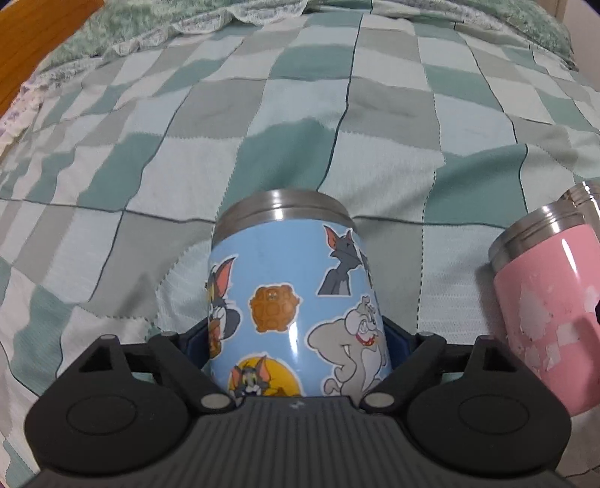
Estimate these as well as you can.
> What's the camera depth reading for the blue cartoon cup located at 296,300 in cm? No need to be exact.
Around 9 centimeters.
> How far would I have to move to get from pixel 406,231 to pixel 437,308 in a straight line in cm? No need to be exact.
Around 6 centimeters.
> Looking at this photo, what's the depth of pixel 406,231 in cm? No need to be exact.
Around 19 centimeters.
